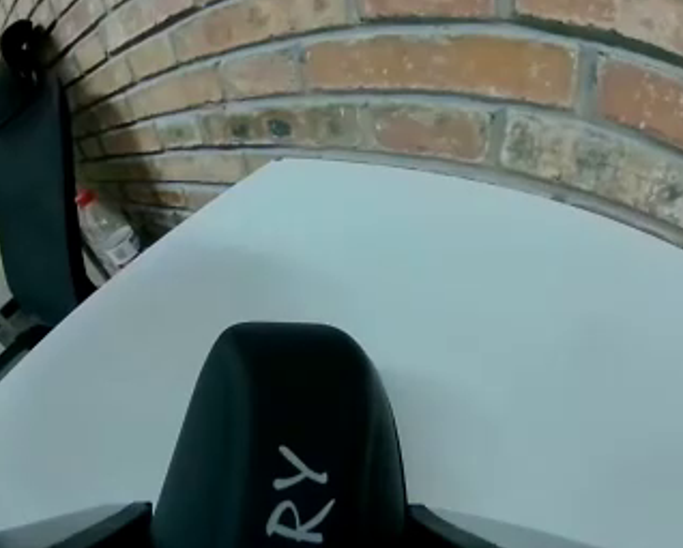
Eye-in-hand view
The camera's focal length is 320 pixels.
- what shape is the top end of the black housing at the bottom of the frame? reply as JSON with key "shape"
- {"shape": "tapered with rounded corners"}
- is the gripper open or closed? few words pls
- Can't tell, fingertips not clearly visible
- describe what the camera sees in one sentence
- A black gripper housing with white letters including "RY" sits over an empty white surface next to a brick wall, with a red-capped clear bottle and a dark object off to the left.
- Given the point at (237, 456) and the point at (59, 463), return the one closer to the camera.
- The point at (237, 456).
